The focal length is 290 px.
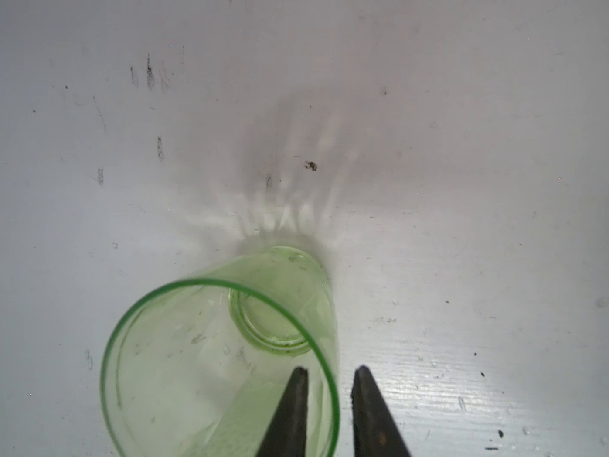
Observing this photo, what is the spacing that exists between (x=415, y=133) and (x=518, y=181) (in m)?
0.053

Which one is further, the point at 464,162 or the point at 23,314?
the point at 23,314

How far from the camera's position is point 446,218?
14.0cm

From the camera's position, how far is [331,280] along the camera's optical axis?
158mm

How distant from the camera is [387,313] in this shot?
155mm

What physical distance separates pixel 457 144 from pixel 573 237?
0.068m

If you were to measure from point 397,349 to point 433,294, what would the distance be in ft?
0.112

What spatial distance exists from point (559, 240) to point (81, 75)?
0.851 feet

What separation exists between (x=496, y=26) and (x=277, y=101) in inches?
4.20

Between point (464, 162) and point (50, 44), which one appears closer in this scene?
point (464, 162)

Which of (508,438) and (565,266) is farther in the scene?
(508,438)

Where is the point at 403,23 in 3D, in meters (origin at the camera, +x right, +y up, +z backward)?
(0.047, 0.090, -0.131)

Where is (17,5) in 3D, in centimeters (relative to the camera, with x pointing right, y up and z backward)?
(-15.6, 11.5, -16.9)

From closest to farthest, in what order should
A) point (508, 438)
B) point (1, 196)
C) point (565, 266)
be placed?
1. point (565, 266)
2. point (508, 438)
3. point (1, 196)

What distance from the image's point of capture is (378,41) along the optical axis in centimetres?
13.4

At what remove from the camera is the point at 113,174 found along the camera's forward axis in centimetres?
17.3

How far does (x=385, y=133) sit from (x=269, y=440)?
0.403 feet

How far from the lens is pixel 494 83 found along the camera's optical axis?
0.126 m

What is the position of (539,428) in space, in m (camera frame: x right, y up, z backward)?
(0.122, -0.097, -0.148)

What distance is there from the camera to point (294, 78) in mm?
145

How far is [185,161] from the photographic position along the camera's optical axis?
16.4 cm

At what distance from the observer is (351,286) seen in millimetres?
156

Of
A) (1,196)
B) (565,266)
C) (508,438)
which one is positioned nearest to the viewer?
(565,266)
